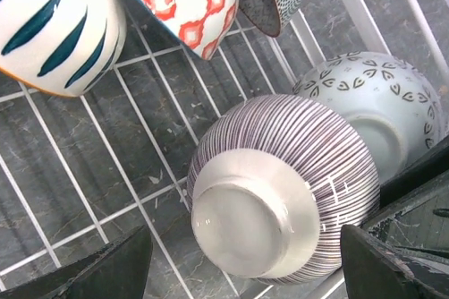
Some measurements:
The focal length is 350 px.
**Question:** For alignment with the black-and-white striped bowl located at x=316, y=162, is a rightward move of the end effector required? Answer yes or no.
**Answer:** Yes.

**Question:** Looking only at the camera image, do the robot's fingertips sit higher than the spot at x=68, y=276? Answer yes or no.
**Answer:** Yes.

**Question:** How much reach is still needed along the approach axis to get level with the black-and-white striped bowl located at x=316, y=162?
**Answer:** Close to 2.9 centimetres.

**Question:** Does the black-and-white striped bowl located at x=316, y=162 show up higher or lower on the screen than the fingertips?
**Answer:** In the image, the black-and-white striped bowl located at x=316, y=162 appears higher than the fingertips.

